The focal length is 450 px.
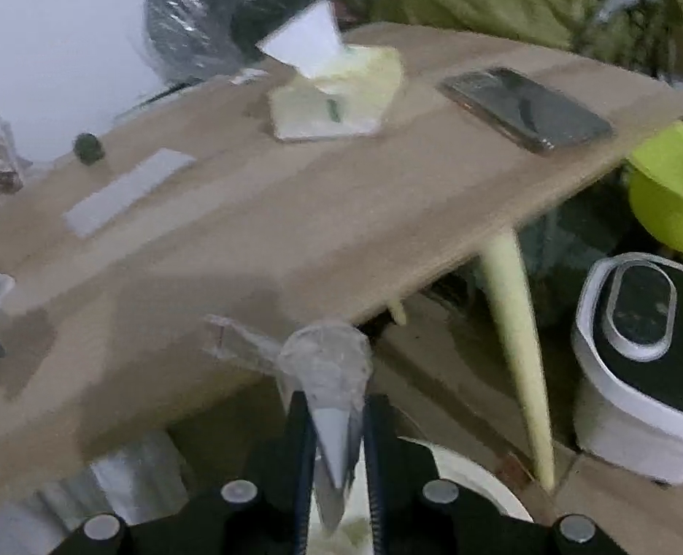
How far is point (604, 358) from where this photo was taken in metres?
0.568

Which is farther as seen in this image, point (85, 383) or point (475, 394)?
point (475, 394)

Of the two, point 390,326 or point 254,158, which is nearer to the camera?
point 254,158

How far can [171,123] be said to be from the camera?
1.749 ft

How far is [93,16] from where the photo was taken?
0.696 metres

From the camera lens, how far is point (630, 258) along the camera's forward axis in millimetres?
680

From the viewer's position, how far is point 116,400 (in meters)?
0.201

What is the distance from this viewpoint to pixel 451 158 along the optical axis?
298 mm

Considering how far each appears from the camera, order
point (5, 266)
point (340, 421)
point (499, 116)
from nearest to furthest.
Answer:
point (340, 421) < point (499, 116) < point (5, 266)

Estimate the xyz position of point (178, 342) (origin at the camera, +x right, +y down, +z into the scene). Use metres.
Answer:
(-0.086, 0.034, 0.223)

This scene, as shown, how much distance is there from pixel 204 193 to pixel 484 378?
0.830 metres

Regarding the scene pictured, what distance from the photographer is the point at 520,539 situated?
0.067 meters

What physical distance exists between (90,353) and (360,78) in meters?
0.277

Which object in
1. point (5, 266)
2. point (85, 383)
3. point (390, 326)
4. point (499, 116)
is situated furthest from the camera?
point (390, 326)

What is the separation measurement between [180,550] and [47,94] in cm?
96.6

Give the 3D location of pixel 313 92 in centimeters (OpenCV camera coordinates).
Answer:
(-2.2, -14.9, 33.9)

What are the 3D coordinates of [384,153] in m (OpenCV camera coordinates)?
(0.032, -0.092, 0.322)

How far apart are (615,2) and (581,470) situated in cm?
84.0

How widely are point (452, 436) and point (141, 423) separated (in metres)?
0.826

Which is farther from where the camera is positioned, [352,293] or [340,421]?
[352,293]

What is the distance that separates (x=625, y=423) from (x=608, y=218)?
2.448 feet

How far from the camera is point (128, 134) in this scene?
0.560 metres

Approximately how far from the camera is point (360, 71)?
0.336 m
